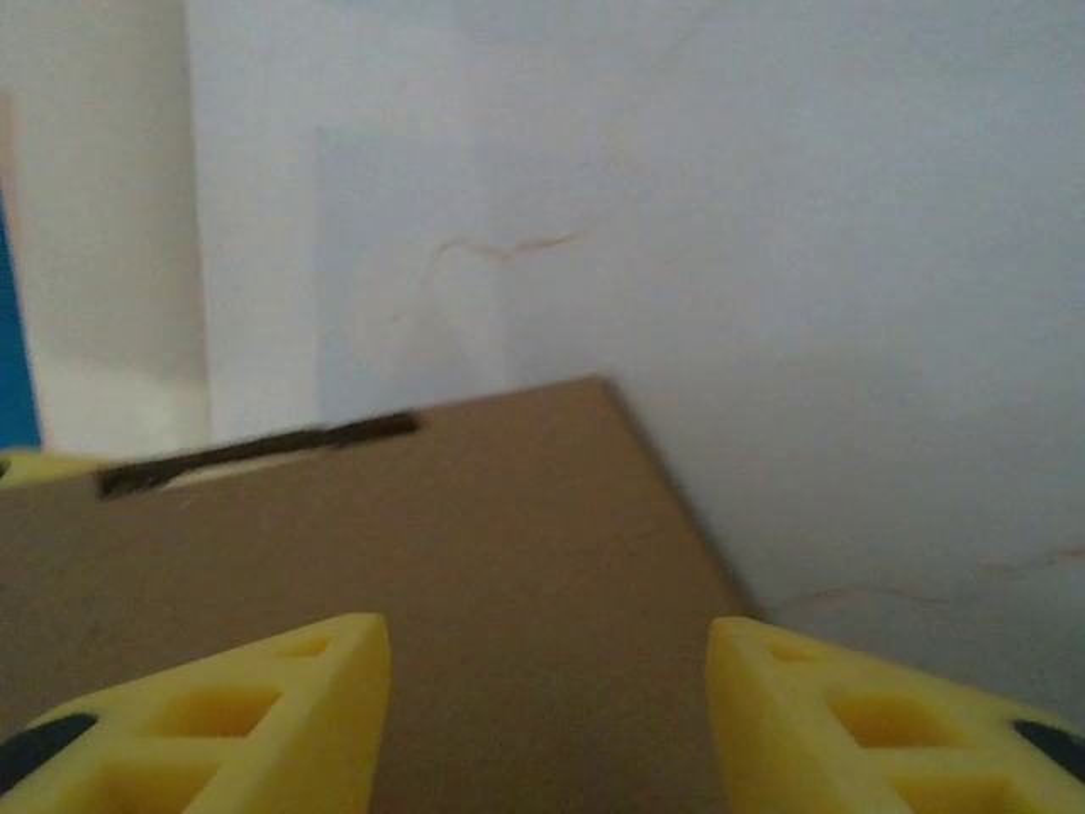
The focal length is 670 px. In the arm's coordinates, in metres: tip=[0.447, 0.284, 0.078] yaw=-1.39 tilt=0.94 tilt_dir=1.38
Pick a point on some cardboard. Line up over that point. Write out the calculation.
Cardboard: at (529, 551)
Going straight down, the gripper lands at: (796, 545)
Offset right in the image: about -0.027 m
Offset up in the image: about 0.001 m
Image right, in the arm's axes = (cos(yaw), sin(yaw)) = (cos(-1.39), sin(-1.39)) = (0.180, -0.984)
Image up, in the arm's axes = (-sin(yaw), cos(yaw)) = (0.984, 0.180)
Move = offset right * image right + offset up * image up = -0.027 * (0.180, -0.984) + 0.001 * (0.984, 0.180) = (-0.004, 0.027) m
Goal = tip + move = (0.447, 0.284) + (-0.004, 0.027) = (0.443, 0.311) m
Distance to move = sqrt((-0.004)^2 + 0.027^2) = 0.027 m
Lined up to begin with (within 0.02 m)? 0.027 >= 0.02, so no
